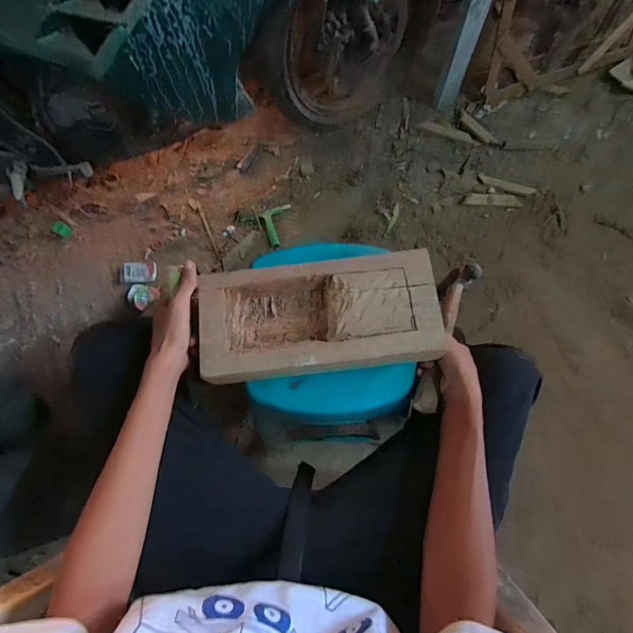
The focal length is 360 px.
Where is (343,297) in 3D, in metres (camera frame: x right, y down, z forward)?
(0.033, -0.023, 0.449)

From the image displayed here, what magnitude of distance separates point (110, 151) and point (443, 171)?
0.933m

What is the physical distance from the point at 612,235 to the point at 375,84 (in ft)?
2.641

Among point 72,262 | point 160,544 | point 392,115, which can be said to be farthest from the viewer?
point 392,115

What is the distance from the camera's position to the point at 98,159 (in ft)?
2.993

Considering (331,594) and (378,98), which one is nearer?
(331,594)

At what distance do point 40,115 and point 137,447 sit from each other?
805mm

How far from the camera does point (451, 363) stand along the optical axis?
0.441 meters

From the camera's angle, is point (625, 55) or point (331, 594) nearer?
point (331, 594)

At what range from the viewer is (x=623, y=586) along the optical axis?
763mm

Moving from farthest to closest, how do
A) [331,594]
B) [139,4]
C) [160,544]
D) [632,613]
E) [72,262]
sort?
[72,262]
[632,613]
[139,4]
[160,544]
[331,594]

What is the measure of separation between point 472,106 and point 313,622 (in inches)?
56.10

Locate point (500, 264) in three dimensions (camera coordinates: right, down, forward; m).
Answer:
(0.498, -0.140, 0.992)

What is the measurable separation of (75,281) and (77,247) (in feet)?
0.375

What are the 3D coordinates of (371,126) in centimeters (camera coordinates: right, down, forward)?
(17.8, -61.1, 119.3)

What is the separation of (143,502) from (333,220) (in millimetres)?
906

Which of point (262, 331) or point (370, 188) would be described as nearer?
point (262, 331)

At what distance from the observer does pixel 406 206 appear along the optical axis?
43.51 inches

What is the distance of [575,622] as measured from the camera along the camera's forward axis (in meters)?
0.762

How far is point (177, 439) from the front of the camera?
47.2cm

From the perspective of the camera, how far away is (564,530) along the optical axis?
834 mm

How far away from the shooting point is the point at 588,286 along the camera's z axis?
996mm

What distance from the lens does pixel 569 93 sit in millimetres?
1228
